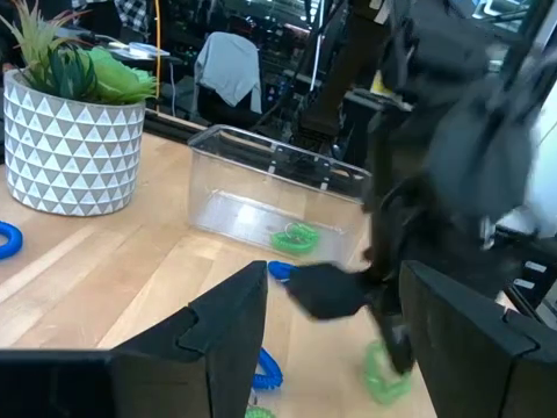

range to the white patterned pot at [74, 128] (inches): 14.8
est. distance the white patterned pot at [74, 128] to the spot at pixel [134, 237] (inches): 4.9
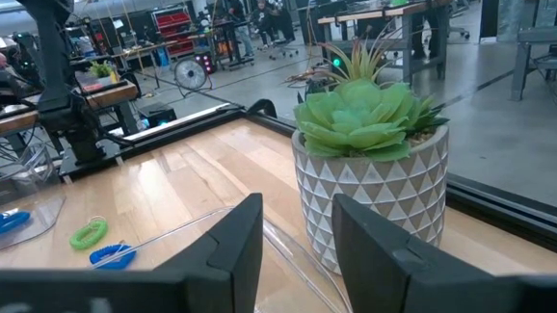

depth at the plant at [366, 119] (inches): 9.0
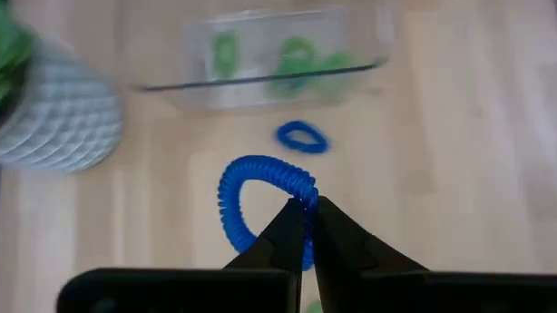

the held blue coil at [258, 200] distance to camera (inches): 13.3
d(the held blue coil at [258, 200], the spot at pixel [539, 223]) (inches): 12.2
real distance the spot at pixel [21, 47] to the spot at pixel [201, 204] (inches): 8.3
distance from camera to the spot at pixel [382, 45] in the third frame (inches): 14.5
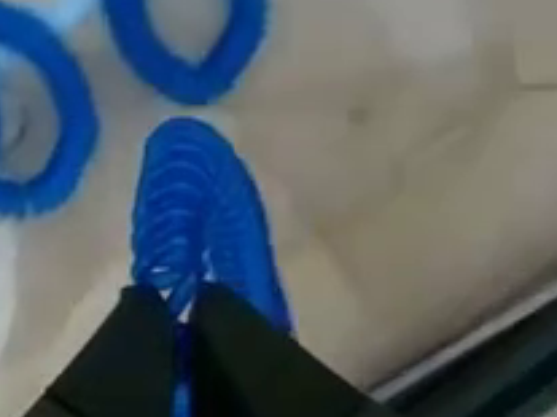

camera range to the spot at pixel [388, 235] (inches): 10.3
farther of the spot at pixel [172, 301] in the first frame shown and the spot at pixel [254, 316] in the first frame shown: spot at pixel [172, 301] in the first frame shown
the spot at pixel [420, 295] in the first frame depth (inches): 3.5
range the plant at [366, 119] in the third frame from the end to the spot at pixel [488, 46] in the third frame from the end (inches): 203.4
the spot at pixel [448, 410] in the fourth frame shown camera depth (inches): 10.3
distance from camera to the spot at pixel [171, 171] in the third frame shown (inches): 13.8
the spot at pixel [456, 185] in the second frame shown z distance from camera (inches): 14.4
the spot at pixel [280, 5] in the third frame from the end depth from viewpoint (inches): 171.2
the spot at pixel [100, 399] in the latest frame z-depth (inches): 2.8
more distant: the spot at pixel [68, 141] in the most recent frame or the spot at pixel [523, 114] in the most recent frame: spot at pixel [523, 114] in the most recent frame
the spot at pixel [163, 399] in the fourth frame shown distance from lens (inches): 2.9
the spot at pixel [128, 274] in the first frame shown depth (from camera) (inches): 14.0
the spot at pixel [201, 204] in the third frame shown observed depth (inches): 13.4
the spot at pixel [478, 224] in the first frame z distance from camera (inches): 8.4
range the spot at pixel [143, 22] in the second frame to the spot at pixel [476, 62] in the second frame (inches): 162.1
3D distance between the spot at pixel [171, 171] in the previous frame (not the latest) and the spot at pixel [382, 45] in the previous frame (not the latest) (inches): 11.9
